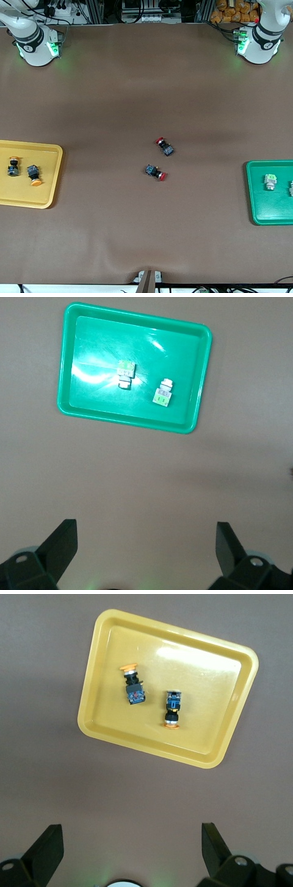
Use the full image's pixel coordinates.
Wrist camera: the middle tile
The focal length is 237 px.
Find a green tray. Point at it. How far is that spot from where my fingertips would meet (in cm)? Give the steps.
Where the fingertips would meet: pixel (146, 535), depth: about 16.4 cm
Green tray: pixel (99, 357), depth: about 56.3 cm
Forward = object depth - fingertip depth = 56.3 - 16.4 = 39.9 cm
Right of the fingertips: about -13.8 cm
Down from the fingertips: about -27.3 cm
Straight-line distance = sqrt(forward^2 + right^2 + down^2) = sqrt(39.9^2 + (-13.8)^2 + (-27.3)^2) = 50.3 cm
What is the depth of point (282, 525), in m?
0.659
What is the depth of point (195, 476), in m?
0.625
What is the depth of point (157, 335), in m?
0.555
